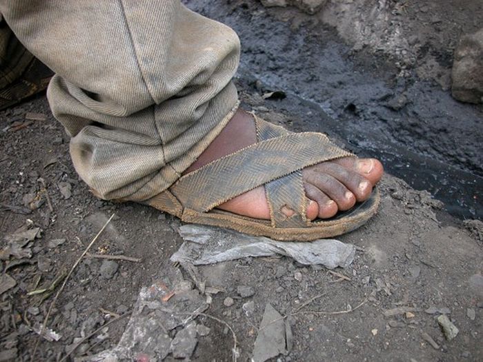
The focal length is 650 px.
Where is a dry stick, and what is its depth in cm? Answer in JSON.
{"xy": [65, 283], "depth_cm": 61.2}
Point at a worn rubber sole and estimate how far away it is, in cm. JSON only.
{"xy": [265, 225], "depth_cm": 63.0}
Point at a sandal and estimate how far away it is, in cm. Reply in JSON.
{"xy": [277, 182], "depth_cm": 62.9}
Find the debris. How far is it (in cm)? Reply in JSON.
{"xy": [256, 246], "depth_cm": 63.1}
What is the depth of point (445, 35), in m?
0.824
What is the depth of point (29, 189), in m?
0.694
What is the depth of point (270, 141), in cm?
64.5
